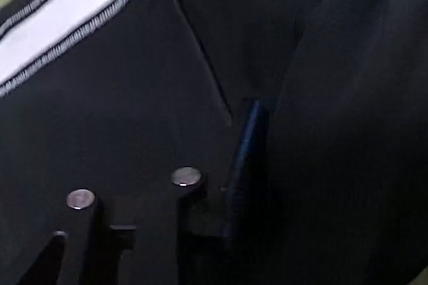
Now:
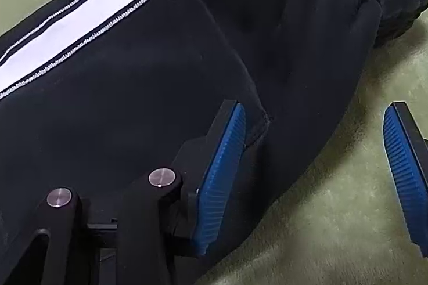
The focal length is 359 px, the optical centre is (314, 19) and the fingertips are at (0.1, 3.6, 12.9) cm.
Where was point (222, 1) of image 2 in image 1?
[215, 23]
